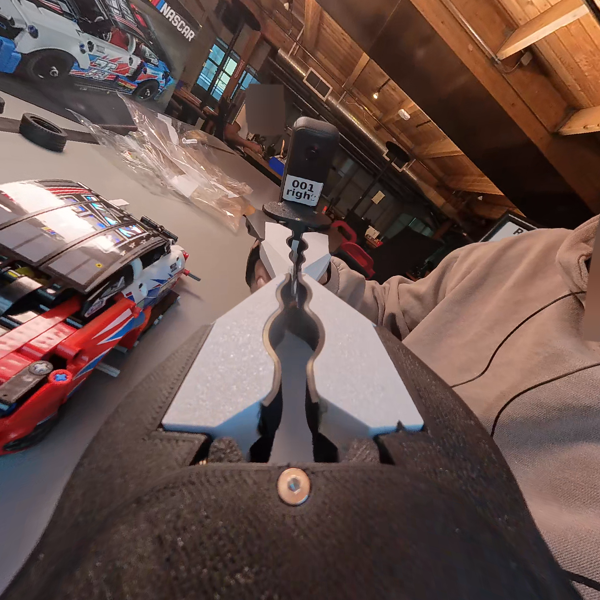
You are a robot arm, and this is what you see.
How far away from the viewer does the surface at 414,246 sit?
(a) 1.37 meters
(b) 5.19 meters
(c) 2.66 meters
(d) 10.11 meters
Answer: (a) 1.37 meters
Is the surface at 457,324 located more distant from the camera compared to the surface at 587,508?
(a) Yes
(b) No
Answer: (a) Yes
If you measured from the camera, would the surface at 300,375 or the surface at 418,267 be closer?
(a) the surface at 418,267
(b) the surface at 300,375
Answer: (b) the surface at 300,375
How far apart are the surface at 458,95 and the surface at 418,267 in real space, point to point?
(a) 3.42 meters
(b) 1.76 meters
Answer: (a) 3.42 meters
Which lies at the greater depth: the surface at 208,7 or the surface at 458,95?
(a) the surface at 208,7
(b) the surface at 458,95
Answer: (a) the surface at 208,7
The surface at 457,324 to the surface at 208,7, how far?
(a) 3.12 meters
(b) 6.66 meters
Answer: (b) 6.66 meters
